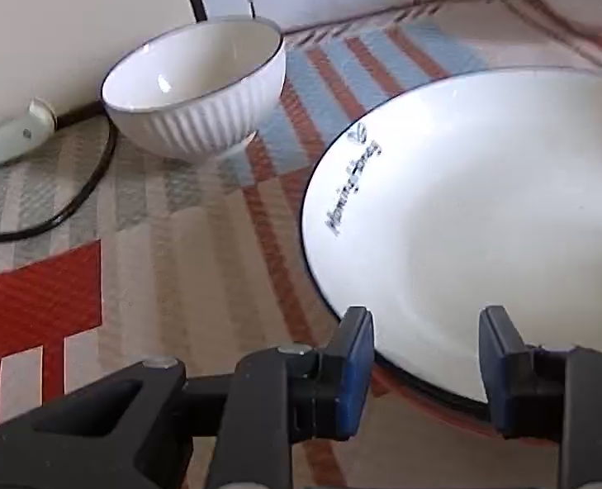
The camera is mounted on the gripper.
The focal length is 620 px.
[request] For this image, determine the depth of the spot at (414, 484). (Unit: cm) Tell me briefly.
[reply] Its depth is about 20.5 centimetres.
[request] how much deeper in the frame is the spot at (372, 249) than the spot at (335, 473)
(Unit: cm) Tell me briefly.
[reply] 3.4 centimetres.
[request] How much distance separates the camera from the spot at (205, 67) (cm)? Tell me briefly.
[reply] 40.7 centimetres, roughly.
[request] what depth is the spot at (137, 34) at
(Unit: cm) Tell me briefly.
[reply] The spot at (137, 34) sits about 44.1 centimetres away.
[request] Is the spot at (551, 189) nearer the camera than the spot at (29, 258), or is it the reverse? Tell me briefly.
[reply] Closer: the spot at (551, 189)
